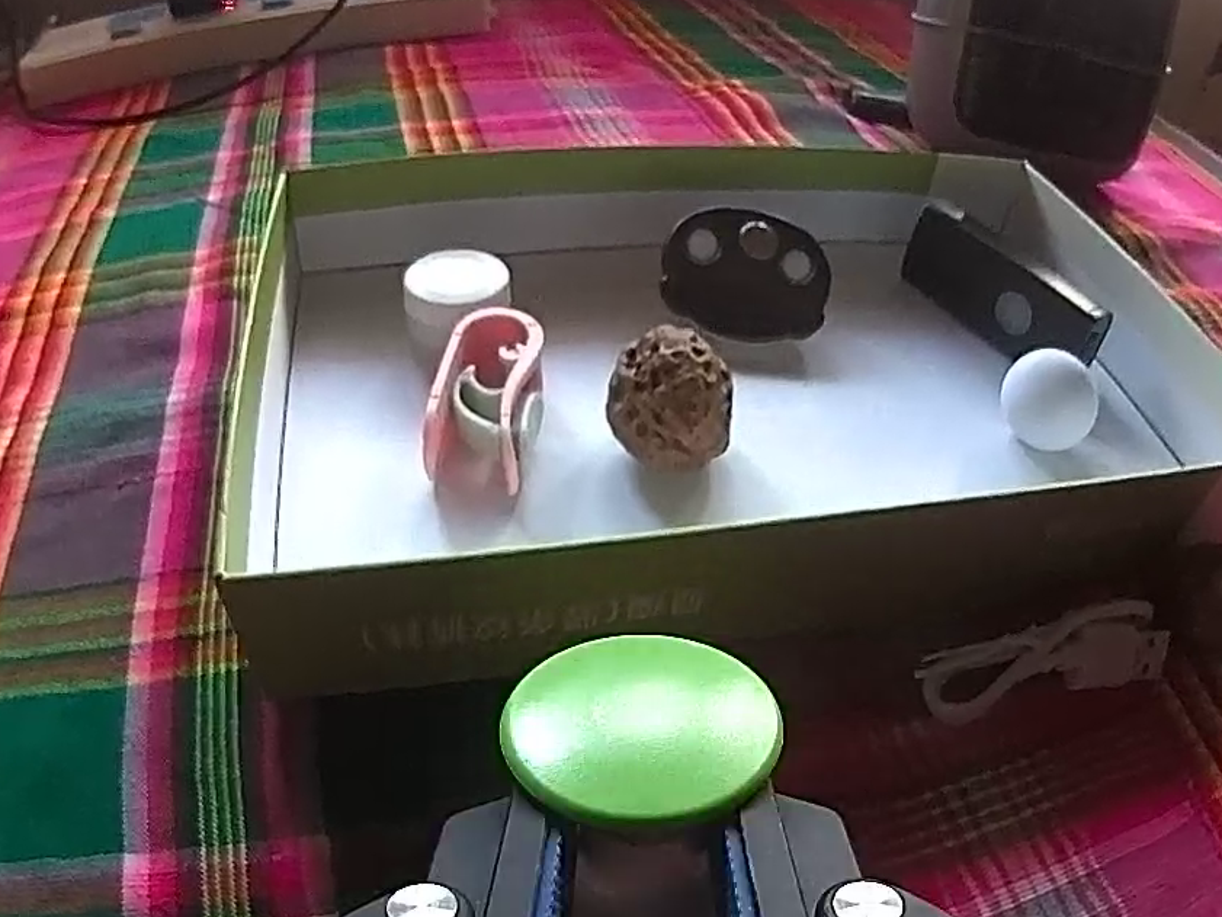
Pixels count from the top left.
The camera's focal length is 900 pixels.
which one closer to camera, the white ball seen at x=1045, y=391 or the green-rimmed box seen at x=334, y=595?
The green-rimmed box.

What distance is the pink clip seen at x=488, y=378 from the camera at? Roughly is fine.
20 cm.

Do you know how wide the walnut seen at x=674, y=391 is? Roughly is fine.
3 cm.

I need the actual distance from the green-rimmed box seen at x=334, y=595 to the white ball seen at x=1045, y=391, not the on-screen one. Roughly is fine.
17 cm.

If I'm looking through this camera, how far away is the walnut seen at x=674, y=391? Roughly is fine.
19 cm.

